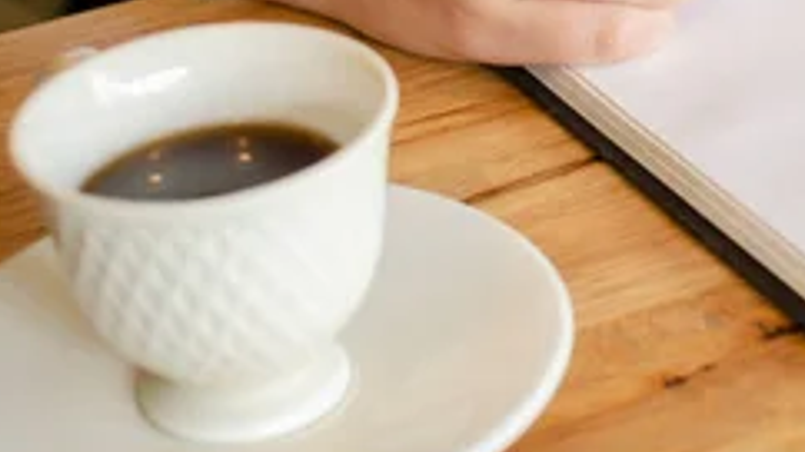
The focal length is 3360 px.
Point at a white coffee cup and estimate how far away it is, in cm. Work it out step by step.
Location: (224, 250)
Edges: (191, 28), (254, 440)
Size in pixels = √((254 - 191)² + (440 - 28)²) = 417 px
Actual size ≈ 8.1 cm
Distance from the camera = focal length × actual size / size in pixels = 3360 × 8.1 / 417 = 65.3 cm
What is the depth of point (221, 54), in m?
0.68
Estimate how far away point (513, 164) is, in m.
0.76
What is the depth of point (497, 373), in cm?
67.5
